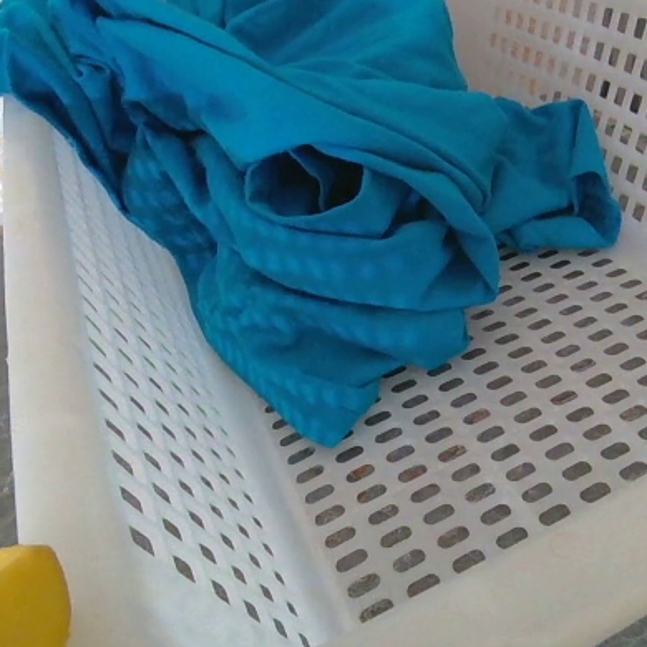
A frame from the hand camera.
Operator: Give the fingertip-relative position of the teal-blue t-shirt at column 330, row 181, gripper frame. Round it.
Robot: You'd move 1 inch left, 1 inch up and 6 inches forward.
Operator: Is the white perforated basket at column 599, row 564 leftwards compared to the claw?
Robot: nope
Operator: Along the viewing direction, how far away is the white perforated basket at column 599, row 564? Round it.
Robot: Roughly 4 inches.
